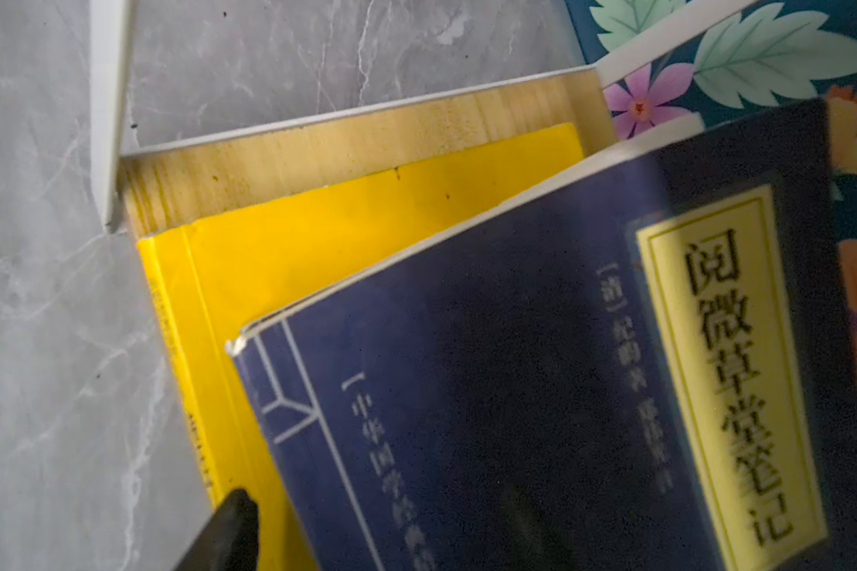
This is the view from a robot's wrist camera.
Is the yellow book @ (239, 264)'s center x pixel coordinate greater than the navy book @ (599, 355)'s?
no
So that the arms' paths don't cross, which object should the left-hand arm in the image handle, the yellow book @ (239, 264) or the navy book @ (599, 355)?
the yellow book
